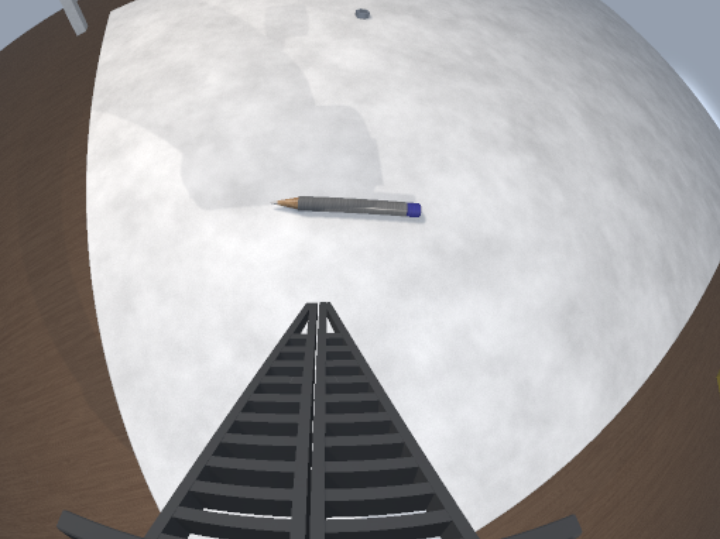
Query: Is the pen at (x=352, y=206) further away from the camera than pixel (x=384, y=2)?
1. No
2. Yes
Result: 1
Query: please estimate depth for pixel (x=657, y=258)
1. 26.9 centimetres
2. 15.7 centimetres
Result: 1
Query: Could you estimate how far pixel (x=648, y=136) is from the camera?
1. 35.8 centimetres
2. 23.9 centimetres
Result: 1
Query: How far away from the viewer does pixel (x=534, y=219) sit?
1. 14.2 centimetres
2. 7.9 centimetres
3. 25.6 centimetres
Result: 3
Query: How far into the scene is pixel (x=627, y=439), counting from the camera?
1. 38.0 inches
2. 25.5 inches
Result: 1
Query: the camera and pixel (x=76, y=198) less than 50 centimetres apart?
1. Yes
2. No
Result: 2
